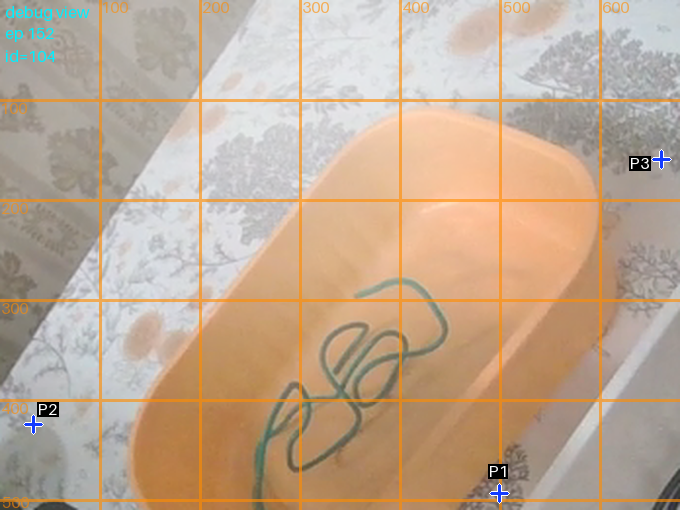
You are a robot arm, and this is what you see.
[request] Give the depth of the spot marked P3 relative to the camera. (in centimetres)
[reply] Roughly 37.4 centimetres.
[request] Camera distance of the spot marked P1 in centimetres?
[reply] Roughly 32.7 centimetres.
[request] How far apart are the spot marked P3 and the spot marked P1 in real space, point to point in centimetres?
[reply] Looks like 17.5 centimetres.
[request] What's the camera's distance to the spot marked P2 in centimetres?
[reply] Approximately 56.1 centimetres.
